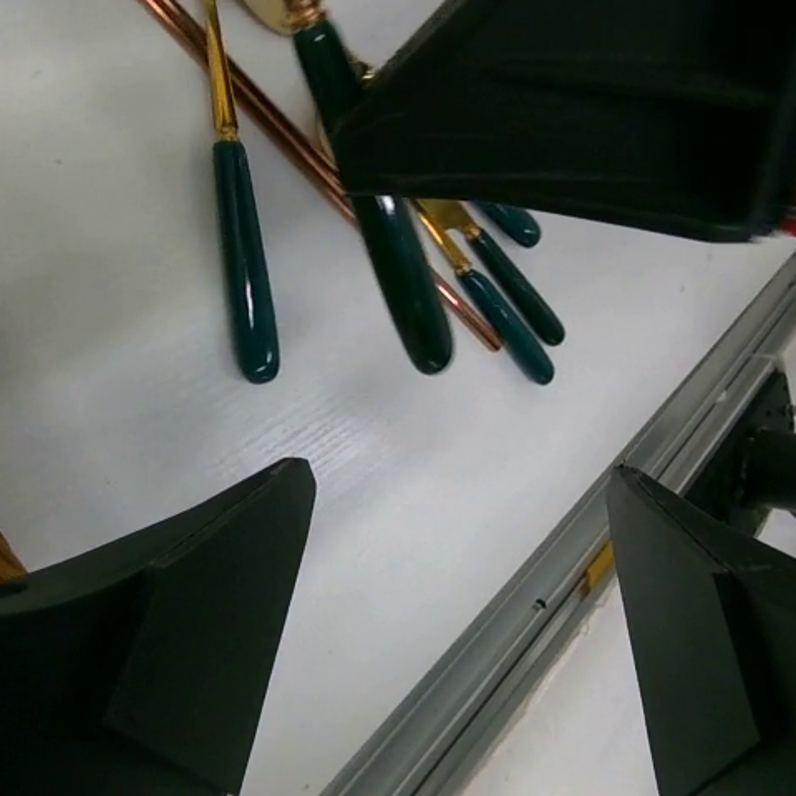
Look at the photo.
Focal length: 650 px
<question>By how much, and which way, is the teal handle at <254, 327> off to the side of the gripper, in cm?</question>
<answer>left: 7.5 cm</answer>
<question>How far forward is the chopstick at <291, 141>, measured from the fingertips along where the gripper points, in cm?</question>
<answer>14.9 cm</answer>
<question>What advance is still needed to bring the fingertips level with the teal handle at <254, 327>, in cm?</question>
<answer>8.4 cm</answer>
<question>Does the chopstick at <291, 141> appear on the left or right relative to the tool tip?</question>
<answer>left</answer>
